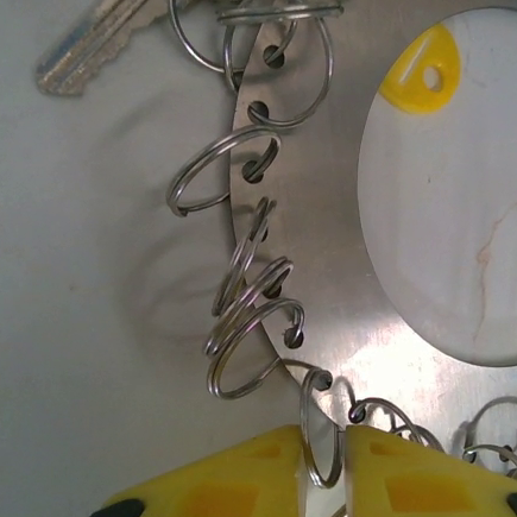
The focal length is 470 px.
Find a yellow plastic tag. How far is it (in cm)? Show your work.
Pixel: (432, 55)
Edges: (404, 52), (449, 97)
Size in pixels = √((449 - 404)² + (97 - 52)²) = 64 px
Physical size ≈ 1.5 cm
Distance from the camera = focal length · physical size / size in pixels = 470 · 1.5 / 64 = 11.0 cm
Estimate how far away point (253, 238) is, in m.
0.093
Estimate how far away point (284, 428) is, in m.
0.087
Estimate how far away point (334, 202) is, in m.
0.099
